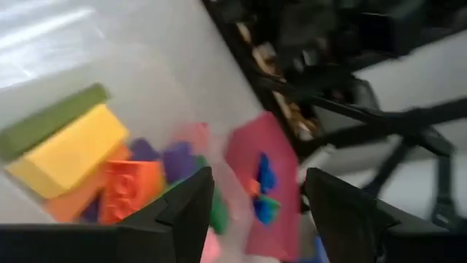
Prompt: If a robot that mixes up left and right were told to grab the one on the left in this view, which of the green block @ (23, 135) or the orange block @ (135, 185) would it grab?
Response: the orange block

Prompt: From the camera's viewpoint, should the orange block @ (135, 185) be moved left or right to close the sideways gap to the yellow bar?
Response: left

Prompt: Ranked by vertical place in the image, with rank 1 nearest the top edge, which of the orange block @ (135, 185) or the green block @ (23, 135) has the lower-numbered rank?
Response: the green block

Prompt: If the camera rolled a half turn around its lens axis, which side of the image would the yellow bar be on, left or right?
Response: right

